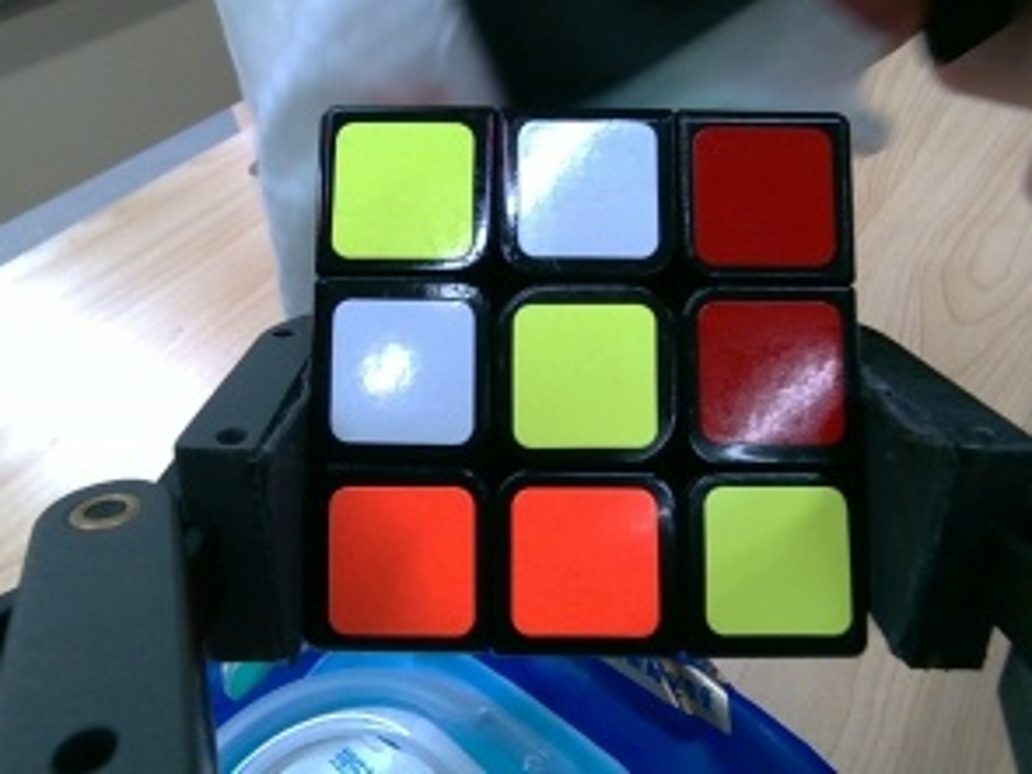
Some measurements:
* **the cube seen at <585, 397>_width (m):** 0.059
